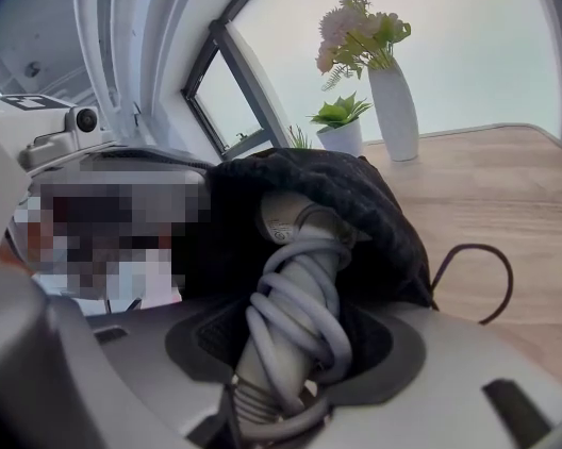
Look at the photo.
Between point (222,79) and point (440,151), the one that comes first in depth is point (440,151).
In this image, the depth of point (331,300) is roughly 77 mm.
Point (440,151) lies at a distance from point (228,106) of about 1556 mm.
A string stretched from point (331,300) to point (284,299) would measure 24 mm.
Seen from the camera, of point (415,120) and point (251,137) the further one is point (251,137).
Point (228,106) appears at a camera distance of 1194 mm.
